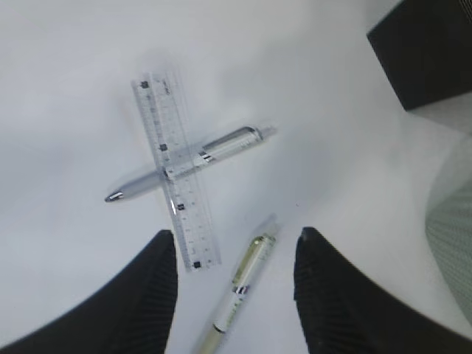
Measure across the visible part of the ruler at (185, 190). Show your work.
Real size ≈ 16.9 cm
Edges: (152, 73), (208, 268)
Apparent size = √((208 − 152)² + (268 − 73)²) = 203 px
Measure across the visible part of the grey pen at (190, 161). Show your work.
Real size ≈ 14.9 cm
Edges: (104, 199), (271, 126)
Apparent size = √((271 − 104)² + (199 − 126)²) = 182 px
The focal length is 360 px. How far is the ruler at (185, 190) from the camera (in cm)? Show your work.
Depth = focal length × real size ÷ apparent size = 360 × 16.9 ÷ 203 = 30.0 cm
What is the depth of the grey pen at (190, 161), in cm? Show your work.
Depth = focal length × real size ÷ apparent size = 360 × 14.9 ÷ 182 = 29.5 cm
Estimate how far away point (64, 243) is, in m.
0.30
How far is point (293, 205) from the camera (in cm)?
30.3
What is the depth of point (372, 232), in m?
0.30
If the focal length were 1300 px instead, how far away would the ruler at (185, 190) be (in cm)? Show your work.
Depth = focal length × real size ÷ apparent size = 1300 × 16.9 ÷ 203 = 108.2 cm
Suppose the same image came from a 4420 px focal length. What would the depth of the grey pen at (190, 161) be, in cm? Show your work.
Depth = focal length × real size ÷ apparent size = 4420 × 14.9 ÷ 182 = 361.9 cm
